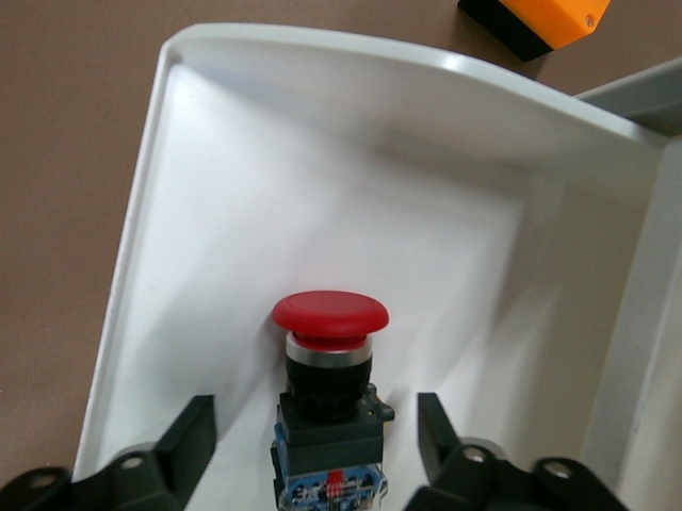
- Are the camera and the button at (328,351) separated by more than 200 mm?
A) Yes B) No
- B
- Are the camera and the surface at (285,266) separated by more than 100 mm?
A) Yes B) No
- A
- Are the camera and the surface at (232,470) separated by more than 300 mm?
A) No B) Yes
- A
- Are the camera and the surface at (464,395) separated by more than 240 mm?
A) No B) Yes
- A
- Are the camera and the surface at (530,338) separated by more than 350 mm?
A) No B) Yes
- A
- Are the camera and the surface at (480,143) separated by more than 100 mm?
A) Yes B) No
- A
